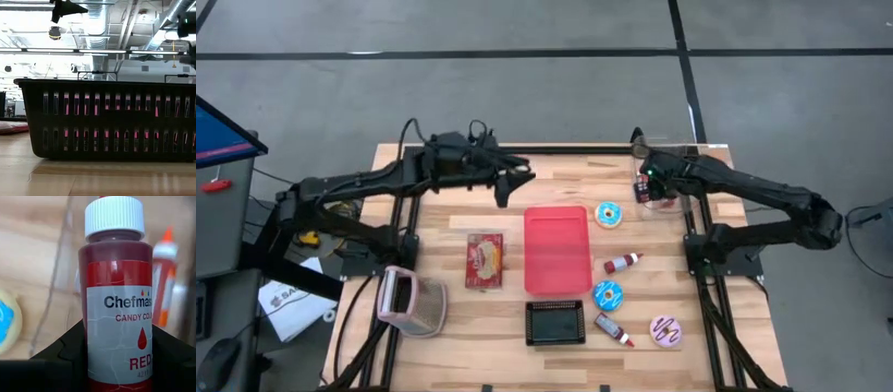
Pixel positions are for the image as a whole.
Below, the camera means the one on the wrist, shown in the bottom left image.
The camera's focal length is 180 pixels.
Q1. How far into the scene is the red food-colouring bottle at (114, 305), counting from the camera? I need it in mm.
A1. Its depth is about 69 millimeters.

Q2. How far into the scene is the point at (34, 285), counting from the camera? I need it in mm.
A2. Its depth is about 227 millimeters.

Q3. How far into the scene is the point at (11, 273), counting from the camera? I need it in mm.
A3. Its depth is about 226 millimeters.

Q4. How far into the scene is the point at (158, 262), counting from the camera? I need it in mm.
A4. Its depth is about 200 millimeters.

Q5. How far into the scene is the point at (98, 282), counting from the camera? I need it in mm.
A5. Its depth is about 71 millimeters.

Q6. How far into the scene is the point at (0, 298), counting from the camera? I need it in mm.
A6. Its depth is about 196 millimeters.

